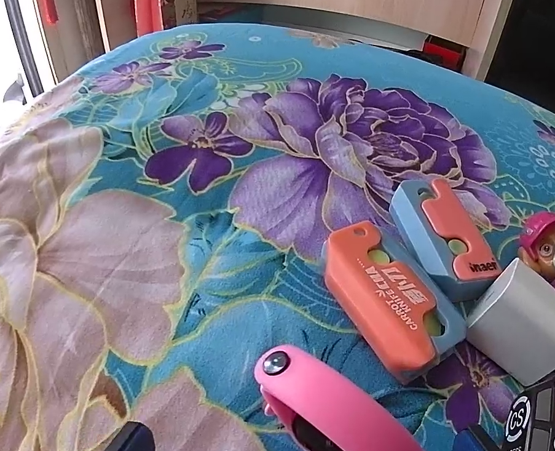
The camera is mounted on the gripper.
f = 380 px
What's the distance from my viewpoint to the pink wristband at (343, 434)? Measure in cm. -> 8.2 cm
please estimate depth for the floral blanket at (47, 265)
Measure in cm. -> 17.1 cm
depth of point (71, 215)
Measure in cm. -> 19.5 cm
Distance of point (235, 192) from the lens? Measure in cm. -> 21.0 cm
If I'm looking through this camera, how far away is point (310, 194)? Measure in cm. -> 21.0 cm
how far away is point (326, 31) from the camera in this shot
Measure in cm. -> 150.2 cm
